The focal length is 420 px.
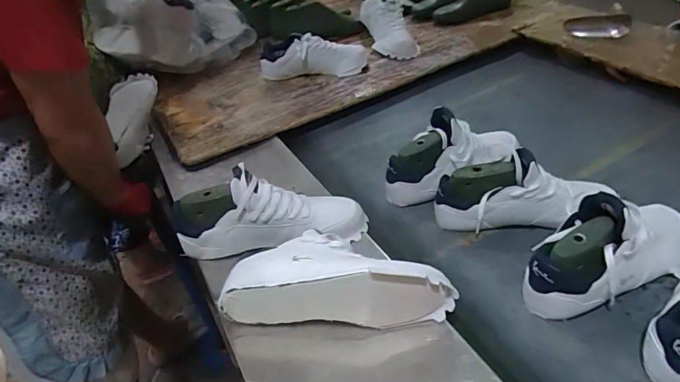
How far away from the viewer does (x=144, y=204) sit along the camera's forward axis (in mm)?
896

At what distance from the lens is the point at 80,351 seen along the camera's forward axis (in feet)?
2.465

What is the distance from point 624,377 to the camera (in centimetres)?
47.0

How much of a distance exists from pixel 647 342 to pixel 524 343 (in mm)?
131

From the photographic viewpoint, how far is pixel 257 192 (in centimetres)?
58.9

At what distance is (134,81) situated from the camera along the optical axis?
0.969 metres

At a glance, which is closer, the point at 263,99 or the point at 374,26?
the point at 263,99

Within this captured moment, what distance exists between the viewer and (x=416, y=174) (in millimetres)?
706

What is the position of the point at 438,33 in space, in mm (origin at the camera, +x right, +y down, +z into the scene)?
(272, -434, 1166)

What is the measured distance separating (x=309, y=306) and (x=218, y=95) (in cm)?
75.1

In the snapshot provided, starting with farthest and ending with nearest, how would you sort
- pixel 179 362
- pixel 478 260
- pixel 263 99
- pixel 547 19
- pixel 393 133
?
pixel 179 362 > pixel 547 19 > pixel 263 99 > pixel 393 133 > pixel 478 260

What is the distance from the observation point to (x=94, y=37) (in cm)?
108.8

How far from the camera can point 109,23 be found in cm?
110.1

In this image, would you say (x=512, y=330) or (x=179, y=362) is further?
(x=179, y=362)

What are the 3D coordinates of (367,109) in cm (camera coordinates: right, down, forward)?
(6.3, -18.7, 97.5)

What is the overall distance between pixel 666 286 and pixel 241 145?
73.2 centimetres

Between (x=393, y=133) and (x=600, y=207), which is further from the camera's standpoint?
(x=393, y=133)

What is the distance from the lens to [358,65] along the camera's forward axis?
106.0cm

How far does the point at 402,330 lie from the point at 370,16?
883 mm

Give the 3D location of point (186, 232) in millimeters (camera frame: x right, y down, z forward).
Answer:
(-220, 60, 602)

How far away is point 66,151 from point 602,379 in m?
0.776

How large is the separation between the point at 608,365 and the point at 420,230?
31.2 cm

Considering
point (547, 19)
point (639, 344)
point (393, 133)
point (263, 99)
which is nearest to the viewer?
point (639, 344)
